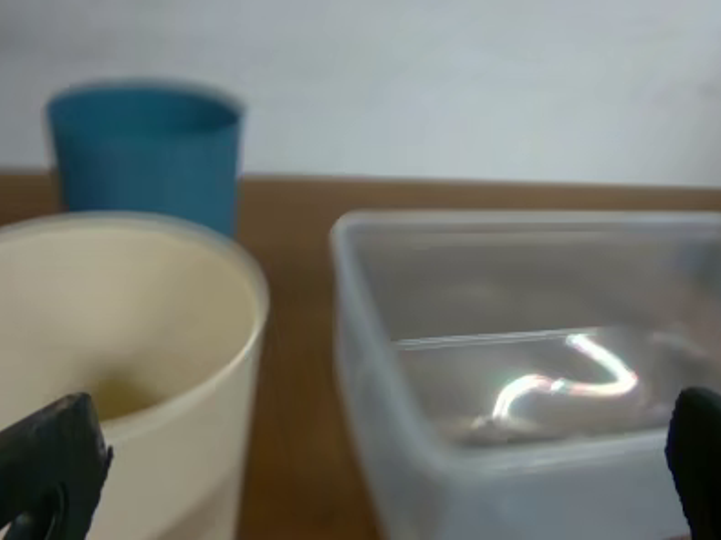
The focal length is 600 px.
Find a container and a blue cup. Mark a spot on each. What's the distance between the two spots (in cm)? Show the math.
Container: at (533, 323), depth ≈ 44.2 cm
Blue cup: at (168, 168), depth ≈ 25.5 cm
Difference in the image plane ≈ 22.6 cm
Depth difference = 44.2 − 25.5 = 18.7 cm
Total distance = √(difference in the image plane² + depth difference²) = √(22.6² + 18.7²) = 29.3 cm
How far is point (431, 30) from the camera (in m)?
0.605
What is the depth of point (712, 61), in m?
0.709
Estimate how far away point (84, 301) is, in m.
0.194
